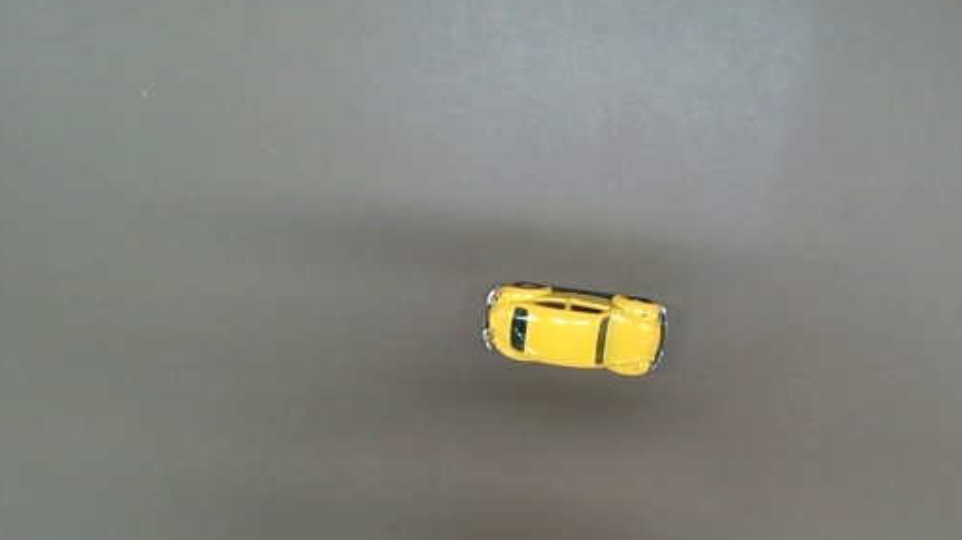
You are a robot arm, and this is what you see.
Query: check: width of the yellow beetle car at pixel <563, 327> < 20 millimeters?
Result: No.
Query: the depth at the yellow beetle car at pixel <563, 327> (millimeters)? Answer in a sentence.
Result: The yellow beetle car at pixel <563, 327> appears at a camera distance of 425 millimeters.
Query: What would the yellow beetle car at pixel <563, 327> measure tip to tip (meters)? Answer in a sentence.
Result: The object referred to as the yellow beetle car at pixel <563, 327> is roughly 0.107 meters long.
